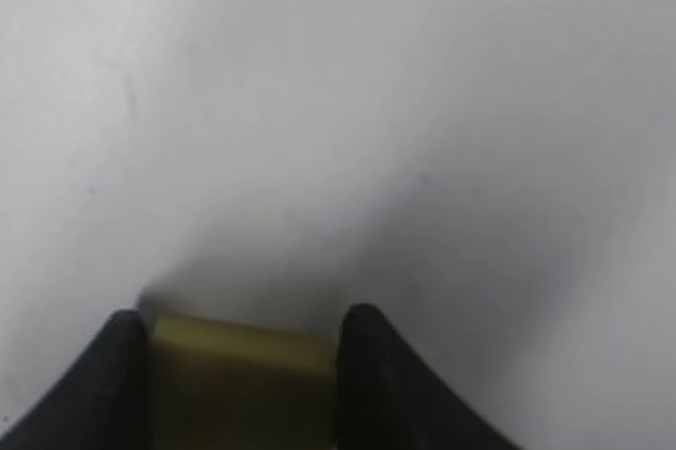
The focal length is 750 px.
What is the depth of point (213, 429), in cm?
10.8
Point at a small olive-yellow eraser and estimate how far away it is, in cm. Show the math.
Location: (244, 401)
Edge pixels: (151, 386), (333, 412)
Span in pixels = sqrt((333 - 151)^2 + (412 - 386)^2) = 184 px
Physical span ≈ 2.6 cm
Distance = focal length * physical span / span in pixels = 750 * 2.6 / 184 = 10.6 cm
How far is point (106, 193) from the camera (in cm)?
10.5
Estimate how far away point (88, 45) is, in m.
0.10
